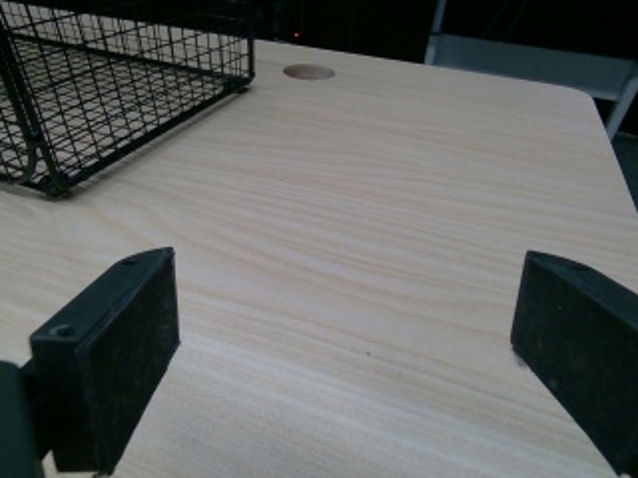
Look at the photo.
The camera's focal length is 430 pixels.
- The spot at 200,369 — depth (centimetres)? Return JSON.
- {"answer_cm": 14.9}
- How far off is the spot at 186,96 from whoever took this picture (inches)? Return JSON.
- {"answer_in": 13.4}
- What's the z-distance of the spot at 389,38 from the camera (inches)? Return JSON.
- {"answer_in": 74.5}
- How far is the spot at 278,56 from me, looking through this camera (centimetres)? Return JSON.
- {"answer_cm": 44.5}
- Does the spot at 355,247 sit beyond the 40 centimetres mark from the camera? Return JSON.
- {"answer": false}
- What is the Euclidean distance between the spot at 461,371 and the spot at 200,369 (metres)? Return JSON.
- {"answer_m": 0.092}
